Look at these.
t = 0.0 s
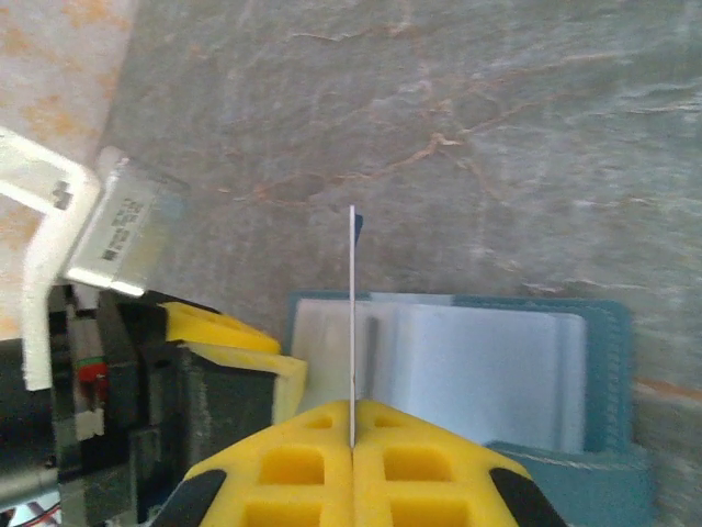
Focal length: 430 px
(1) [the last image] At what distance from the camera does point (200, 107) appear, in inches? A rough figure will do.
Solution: 13 inches.
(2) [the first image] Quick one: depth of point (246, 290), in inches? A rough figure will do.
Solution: 10 inches.
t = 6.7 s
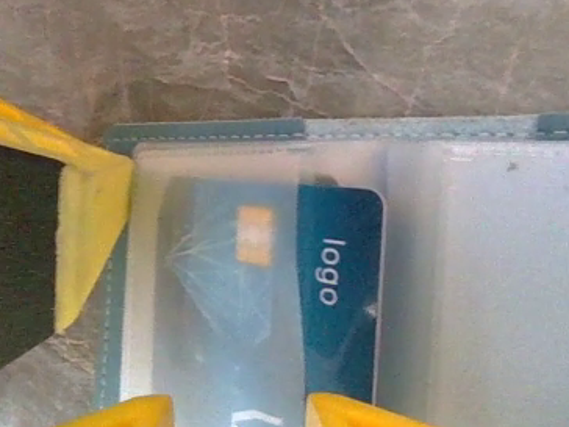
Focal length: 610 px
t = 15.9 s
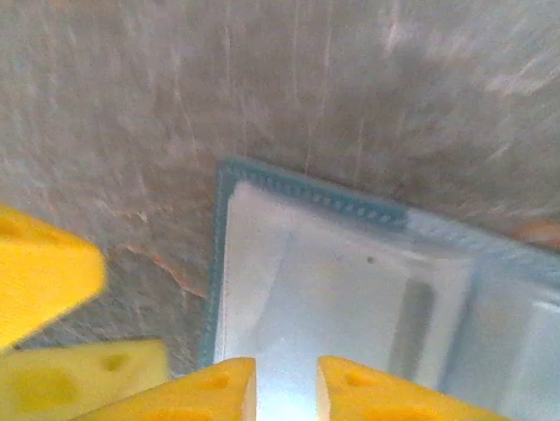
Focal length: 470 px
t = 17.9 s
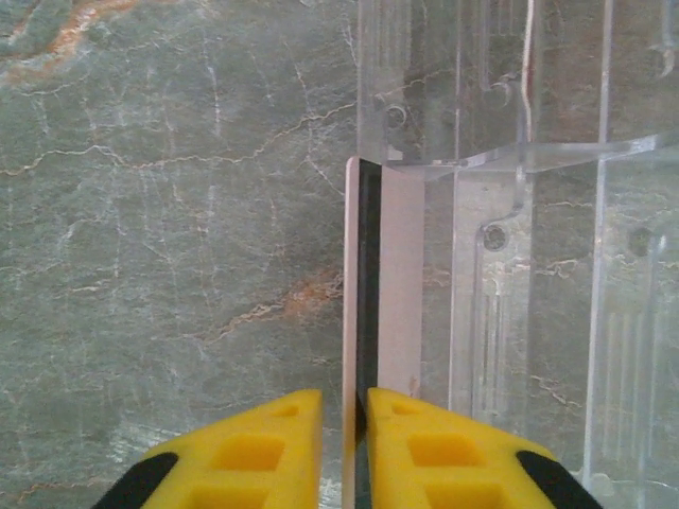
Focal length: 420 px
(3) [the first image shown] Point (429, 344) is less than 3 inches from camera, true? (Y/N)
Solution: N.
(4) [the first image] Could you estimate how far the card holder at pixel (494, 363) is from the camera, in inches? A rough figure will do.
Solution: 6 inches.
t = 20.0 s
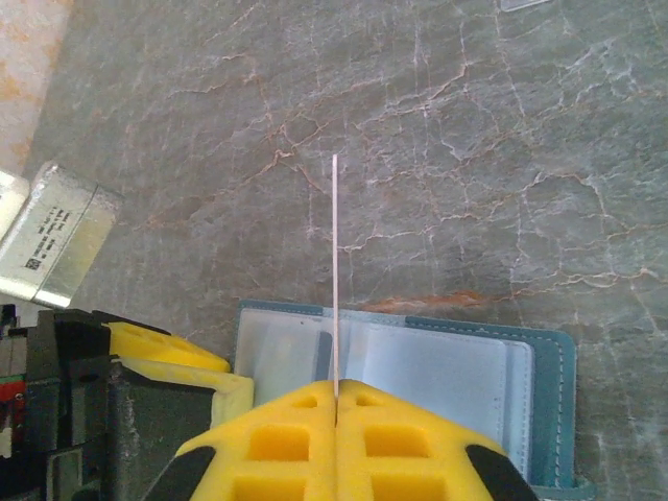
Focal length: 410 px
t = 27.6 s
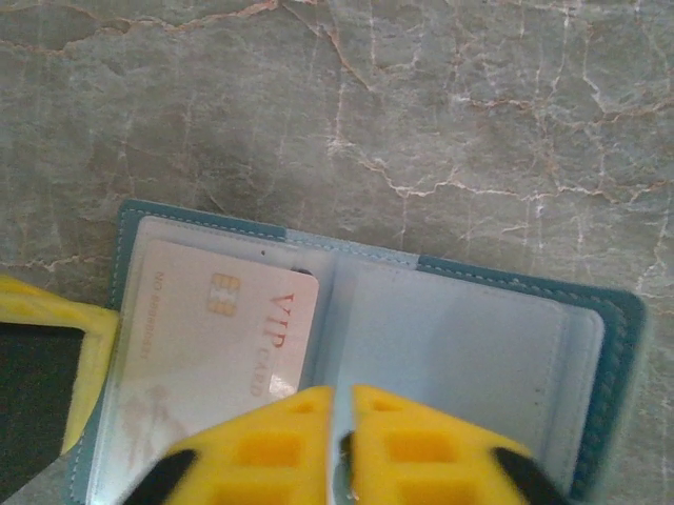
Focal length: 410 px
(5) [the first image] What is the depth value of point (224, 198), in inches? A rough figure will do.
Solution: 11 inches.
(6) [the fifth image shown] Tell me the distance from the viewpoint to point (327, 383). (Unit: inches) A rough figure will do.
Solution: 3 inches.
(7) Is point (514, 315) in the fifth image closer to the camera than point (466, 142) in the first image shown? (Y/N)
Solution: Y.
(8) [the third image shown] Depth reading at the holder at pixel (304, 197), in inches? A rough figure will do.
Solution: 5 inches.
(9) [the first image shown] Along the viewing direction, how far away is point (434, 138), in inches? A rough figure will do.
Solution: 7 inches.
